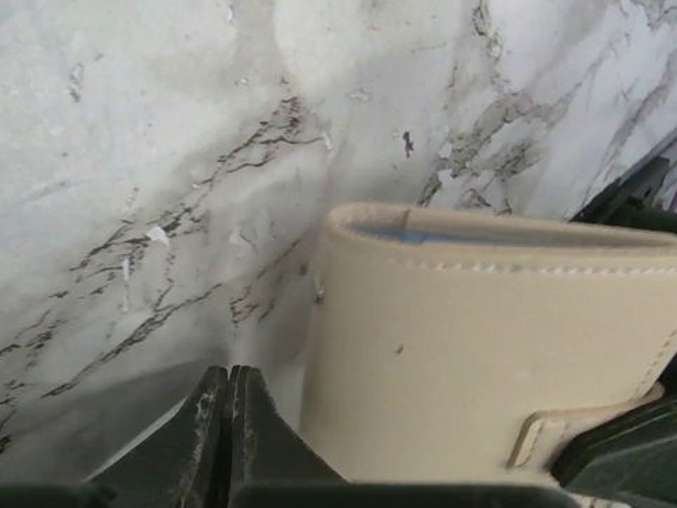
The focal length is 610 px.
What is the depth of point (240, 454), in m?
0.090
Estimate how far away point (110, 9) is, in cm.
10.0
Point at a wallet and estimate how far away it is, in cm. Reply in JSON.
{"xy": [503, 324], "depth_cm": 11.7}
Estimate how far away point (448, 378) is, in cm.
12.6
